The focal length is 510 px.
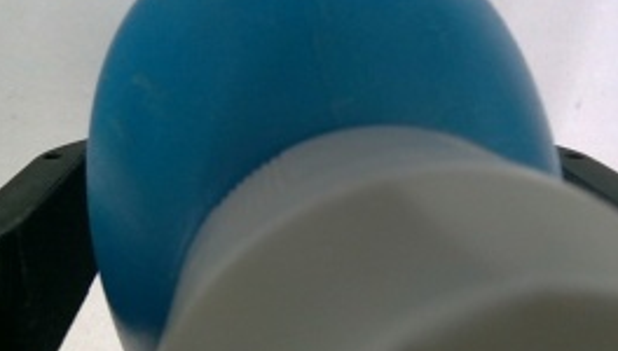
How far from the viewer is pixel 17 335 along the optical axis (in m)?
0.076

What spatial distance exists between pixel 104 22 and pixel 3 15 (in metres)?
0.040

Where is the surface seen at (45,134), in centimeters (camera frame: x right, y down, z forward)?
(-10.9, -1.7, 20.0)

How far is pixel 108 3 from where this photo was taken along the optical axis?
19.1 centimetres

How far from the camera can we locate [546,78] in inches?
8.89

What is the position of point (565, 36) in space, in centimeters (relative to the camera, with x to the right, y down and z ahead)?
(10.8, -5.9, 22.2)

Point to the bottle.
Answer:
(289, 54)

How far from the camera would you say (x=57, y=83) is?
19.6 centimetres

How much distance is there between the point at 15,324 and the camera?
0.249 feet

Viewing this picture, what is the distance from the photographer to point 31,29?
0.619 feet

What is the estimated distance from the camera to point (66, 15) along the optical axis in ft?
0.621

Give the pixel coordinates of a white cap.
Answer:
(467, 288)

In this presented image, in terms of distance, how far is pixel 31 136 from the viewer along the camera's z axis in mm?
200
